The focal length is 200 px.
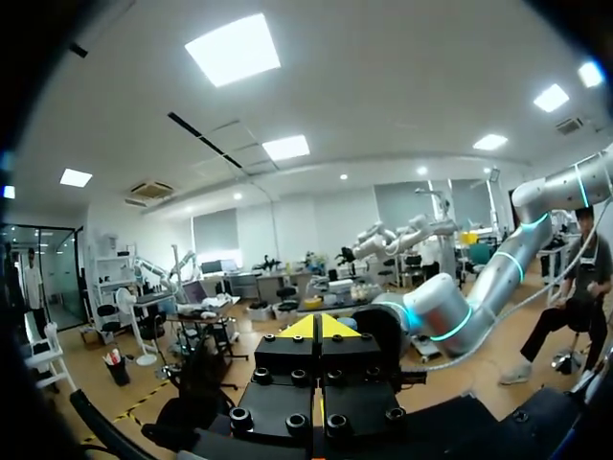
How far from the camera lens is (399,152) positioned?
3.258 m

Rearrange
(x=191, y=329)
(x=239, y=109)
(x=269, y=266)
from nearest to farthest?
(x=239, y=109)
(x=191, y=329)
(x=269, y=266)

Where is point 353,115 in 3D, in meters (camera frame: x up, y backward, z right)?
(1.482, -2.072, 0.448)

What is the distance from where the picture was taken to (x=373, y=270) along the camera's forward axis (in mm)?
4282

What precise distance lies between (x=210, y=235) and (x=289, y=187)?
268.9cm

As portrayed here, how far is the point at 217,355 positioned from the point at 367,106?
3300mm

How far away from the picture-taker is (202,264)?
5.007 metres

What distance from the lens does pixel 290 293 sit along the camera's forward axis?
3055 millimetres

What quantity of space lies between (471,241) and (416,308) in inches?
173.80

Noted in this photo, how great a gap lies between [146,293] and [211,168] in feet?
10.482

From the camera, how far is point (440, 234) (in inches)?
62.68

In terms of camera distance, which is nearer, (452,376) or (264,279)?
(452,376)

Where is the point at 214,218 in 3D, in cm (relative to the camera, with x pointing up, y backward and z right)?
(60.5, -513.6, -283.8)

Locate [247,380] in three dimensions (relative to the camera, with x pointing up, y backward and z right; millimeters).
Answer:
(-1334, -1506, -649)

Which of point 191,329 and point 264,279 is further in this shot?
point 264,279

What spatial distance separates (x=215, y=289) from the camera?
458.2 cm

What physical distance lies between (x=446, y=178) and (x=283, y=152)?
14.813ft

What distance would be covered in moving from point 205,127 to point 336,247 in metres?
3.853

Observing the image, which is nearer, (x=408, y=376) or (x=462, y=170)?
(x=408, y=376)

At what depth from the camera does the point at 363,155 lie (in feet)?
10.906

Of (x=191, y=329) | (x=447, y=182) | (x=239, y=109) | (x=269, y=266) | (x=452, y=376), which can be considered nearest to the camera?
(x=452, y=376)

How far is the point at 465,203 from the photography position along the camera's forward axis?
4.649m

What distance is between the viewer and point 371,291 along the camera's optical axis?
1480 mm
